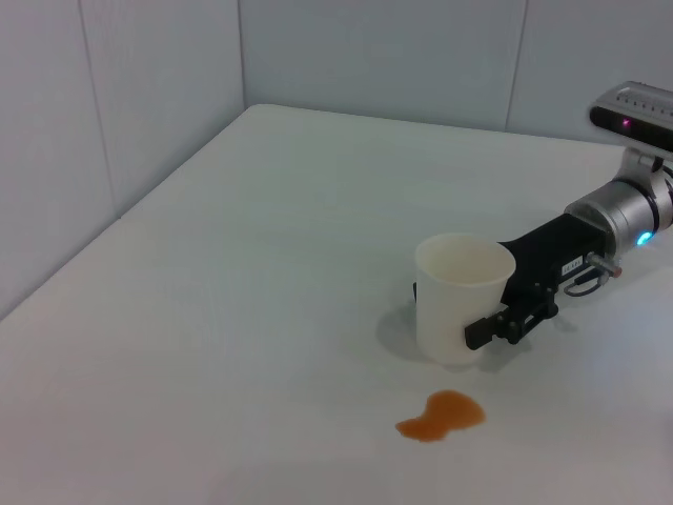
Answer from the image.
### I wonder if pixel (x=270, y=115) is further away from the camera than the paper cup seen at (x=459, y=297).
Yes.

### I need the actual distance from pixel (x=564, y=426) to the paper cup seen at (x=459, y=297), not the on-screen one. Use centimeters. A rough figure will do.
11 cm.

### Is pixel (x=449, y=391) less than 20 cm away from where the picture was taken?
No.

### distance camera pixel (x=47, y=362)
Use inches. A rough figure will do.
18 in.

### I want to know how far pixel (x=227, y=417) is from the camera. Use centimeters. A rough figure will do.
43 cm.

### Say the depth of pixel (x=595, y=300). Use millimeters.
559 mm.

